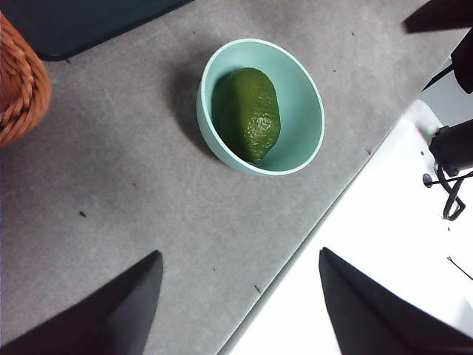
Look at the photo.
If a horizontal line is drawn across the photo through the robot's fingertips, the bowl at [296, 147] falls above it.
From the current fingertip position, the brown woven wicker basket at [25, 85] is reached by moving 12.6 cm left, 5.3 cm up and 9.6 cm forward.
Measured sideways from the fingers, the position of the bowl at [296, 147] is 5.0 cm right.
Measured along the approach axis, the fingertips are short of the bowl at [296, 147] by 19.7 cm.
